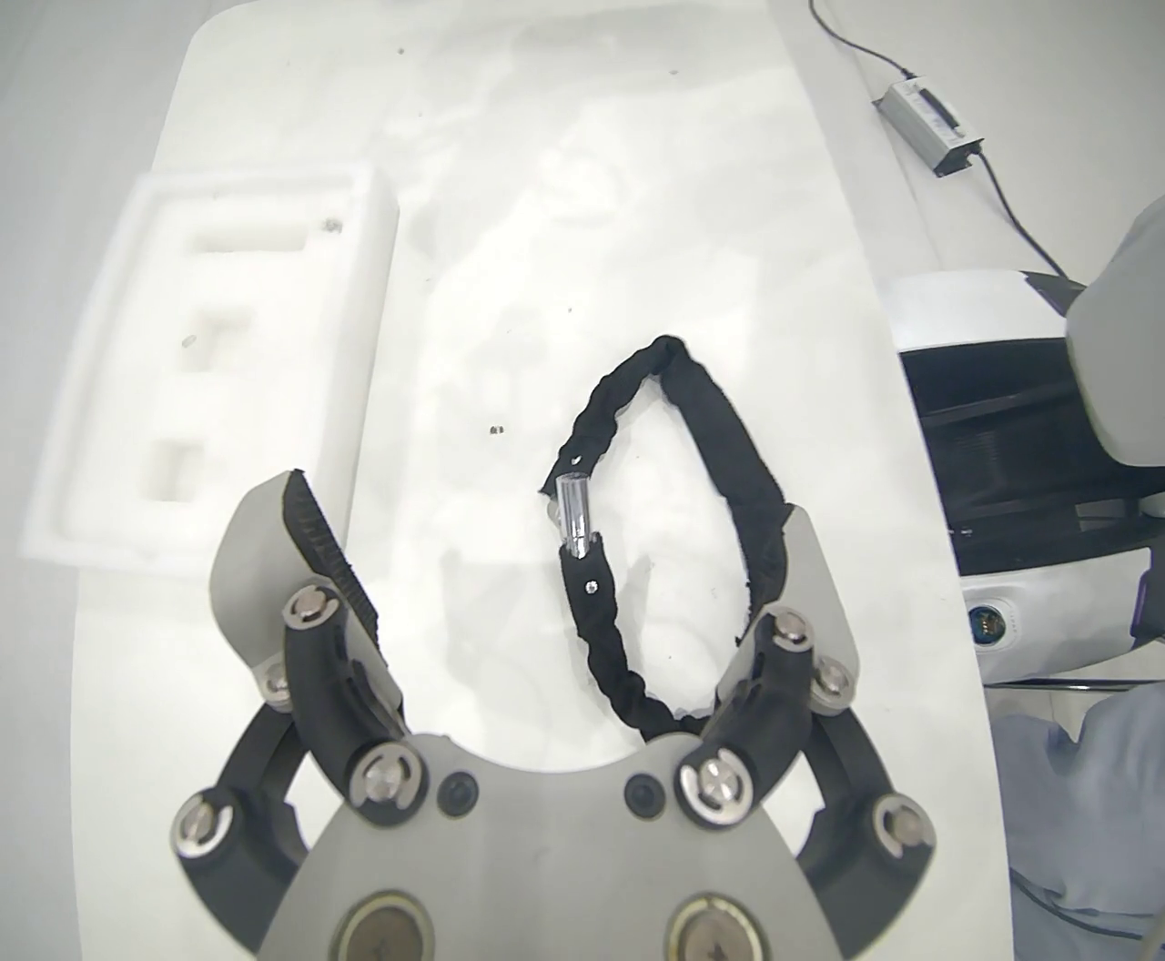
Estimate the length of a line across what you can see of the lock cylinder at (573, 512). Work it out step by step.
True size ≈ 5.0 cm
Edges: (571, 472), (577, 558)
Apparent size = √((577 - 571)² + (558 - 472)²) = 86 px
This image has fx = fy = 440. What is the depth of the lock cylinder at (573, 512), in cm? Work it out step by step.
Distance = focal length · true size / apparent size = 440 · 5.0 / 86 = 25.6 cm
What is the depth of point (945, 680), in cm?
25.5
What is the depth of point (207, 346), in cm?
29.0
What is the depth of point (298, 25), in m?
0.40
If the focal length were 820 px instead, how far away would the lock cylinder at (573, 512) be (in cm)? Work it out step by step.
Distance = focal length · true size / apparent size = 820 · 5.0 / 86 = 47.7 cm
